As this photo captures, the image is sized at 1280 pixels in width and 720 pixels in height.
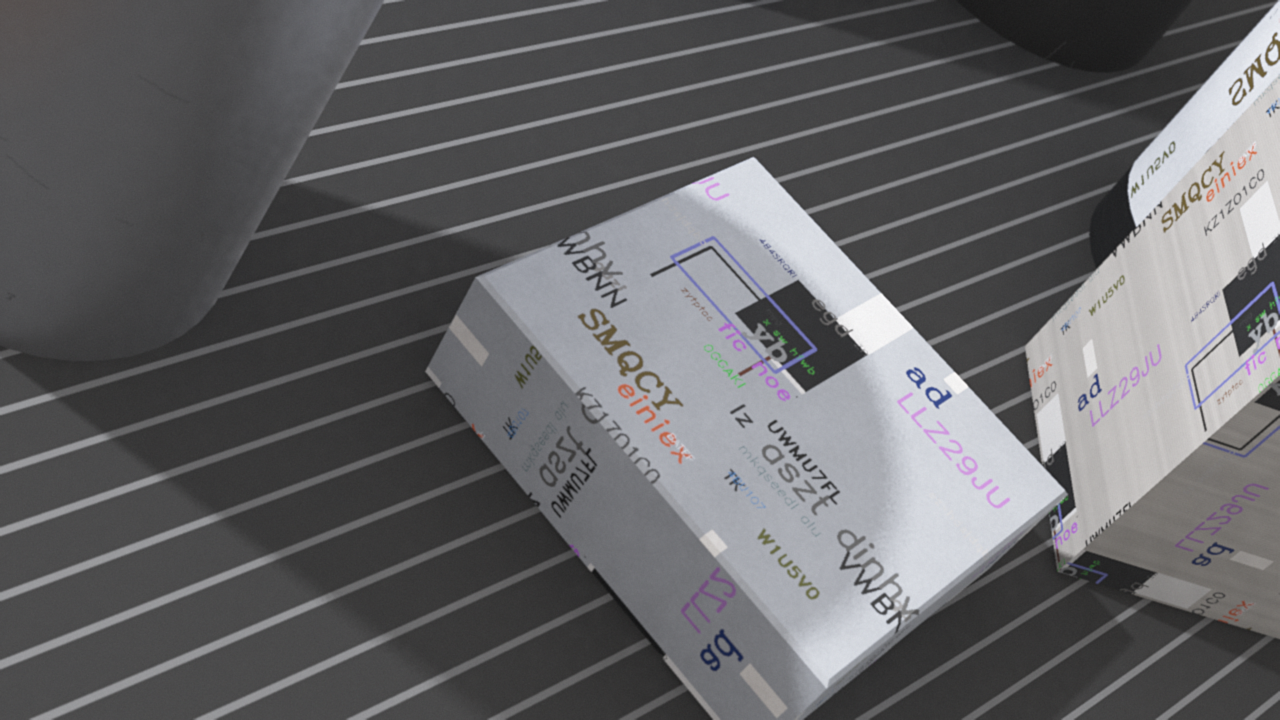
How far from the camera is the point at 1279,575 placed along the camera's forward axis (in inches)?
12.51

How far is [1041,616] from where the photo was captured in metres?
0.312

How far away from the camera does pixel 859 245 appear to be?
356 millimetres

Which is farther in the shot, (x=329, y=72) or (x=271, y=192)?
(x=271, y=192)

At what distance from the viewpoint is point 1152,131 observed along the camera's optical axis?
0.431m

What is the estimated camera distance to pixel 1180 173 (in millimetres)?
364

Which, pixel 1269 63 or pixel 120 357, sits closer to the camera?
pixel 120 357

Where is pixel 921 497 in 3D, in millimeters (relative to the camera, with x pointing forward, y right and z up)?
(279, 46, -22)

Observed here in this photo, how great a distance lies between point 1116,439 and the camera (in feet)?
1.031

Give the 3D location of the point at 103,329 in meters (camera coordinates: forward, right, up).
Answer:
(0.255, -0.079, 0.005)

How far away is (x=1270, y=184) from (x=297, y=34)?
0.171 m

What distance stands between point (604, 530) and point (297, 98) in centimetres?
8.4

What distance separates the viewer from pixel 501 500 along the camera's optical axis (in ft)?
0.911

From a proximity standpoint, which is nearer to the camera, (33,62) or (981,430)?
(33,62)

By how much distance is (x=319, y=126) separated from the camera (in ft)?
1.024

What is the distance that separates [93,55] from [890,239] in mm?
195

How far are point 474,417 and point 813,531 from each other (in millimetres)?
59
